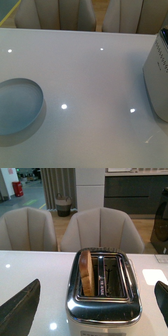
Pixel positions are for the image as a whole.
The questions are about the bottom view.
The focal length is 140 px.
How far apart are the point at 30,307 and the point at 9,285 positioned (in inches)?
23.00

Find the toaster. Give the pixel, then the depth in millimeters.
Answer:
(103, 307), 258 millimeters

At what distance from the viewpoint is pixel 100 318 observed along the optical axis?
0.243 metres

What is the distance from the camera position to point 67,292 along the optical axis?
294 millimetres

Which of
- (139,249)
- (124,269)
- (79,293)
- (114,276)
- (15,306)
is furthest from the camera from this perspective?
(139,249)

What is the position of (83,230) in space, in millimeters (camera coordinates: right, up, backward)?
(-1, 135, -895)

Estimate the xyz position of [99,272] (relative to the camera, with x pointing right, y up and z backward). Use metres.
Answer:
(0.039, -0.050, -0.346)

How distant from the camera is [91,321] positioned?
241 millimetres

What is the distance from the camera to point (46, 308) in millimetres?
484

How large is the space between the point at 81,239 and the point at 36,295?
0.812 m

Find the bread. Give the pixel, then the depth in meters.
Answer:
(87, 272), 0.296 meters

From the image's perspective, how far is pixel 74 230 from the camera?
0.861 metres

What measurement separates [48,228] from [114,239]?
0.432 metres

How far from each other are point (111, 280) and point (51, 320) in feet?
0.764

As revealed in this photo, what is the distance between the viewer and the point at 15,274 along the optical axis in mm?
644

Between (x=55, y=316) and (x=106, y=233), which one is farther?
(x=106, y=233)

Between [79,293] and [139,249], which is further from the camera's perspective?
[139,249]

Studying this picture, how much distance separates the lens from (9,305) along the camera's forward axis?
0.072 m

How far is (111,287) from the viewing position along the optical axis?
45.6cm
